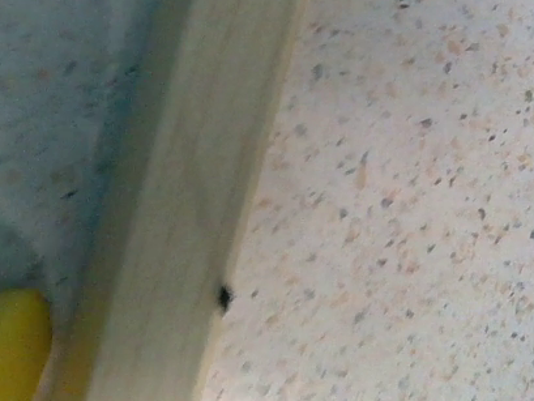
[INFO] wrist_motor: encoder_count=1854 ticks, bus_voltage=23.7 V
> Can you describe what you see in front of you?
A pale, wood-like strip runs diagonally across a light speckled surface, with a small dark speck or insect-like thing on its right edge. The area to the left of the strip is in bluish-grey shadow, and part of something yellow shows in the lower left corner. The picture is somewhat blurry.
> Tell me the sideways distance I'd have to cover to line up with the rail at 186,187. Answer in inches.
Left: 0.7 inches
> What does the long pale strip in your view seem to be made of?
It seems to be made of light-coloured wood.
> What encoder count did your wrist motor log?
1854 ticks
